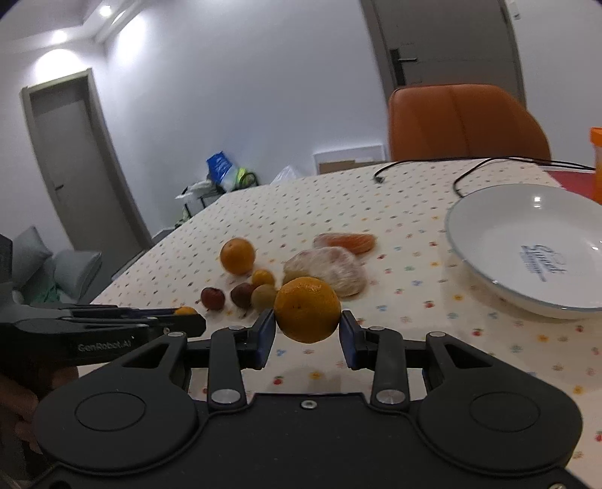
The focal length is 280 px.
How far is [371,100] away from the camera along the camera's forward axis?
1.49 meters

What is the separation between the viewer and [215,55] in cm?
156.4

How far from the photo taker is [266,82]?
160.2 centimetres

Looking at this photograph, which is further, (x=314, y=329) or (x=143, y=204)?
(x=143, y=204)

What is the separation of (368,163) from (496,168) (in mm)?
1309

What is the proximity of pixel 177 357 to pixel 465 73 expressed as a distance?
1.78 metres

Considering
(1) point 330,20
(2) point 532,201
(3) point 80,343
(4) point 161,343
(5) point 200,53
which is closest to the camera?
(4) point 161,343

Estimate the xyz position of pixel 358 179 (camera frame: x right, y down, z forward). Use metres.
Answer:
(0.089, -0.126, 0.499)

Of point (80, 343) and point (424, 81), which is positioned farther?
point (424, 81)

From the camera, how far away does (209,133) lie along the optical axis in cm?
193.1

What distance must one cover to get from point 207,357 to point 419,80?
67.72 inches

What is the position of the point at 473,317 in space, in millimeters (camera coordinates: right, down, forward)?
(121, 51, 177)

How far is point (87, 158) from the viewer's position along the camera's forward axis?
194.4 centimetres

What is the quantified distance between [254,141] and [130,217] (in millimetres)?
1566

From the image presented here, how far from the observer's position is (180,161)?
7.055 ft

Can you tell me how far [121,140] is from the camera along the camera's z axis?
7.151ft

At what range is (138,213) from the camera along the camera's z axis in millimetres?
2438

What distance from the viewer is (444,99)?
58.2cm

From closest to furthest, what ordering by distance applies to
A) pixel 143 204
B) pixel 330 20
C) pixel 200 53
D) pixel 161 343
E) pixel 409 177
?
pixel 161 343
pixel 409 177
pixel 330 20
pixel 200 53
pixel 143 204

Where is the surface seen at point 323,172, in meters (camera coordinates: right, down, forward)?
(0.089, -0.495, 1.780)

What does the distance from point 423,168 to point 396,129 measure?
139mm

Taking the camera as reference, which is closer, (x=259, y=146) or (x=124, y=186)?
(x=259, y=146)

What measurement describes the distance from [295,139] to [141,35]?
69.31 inches
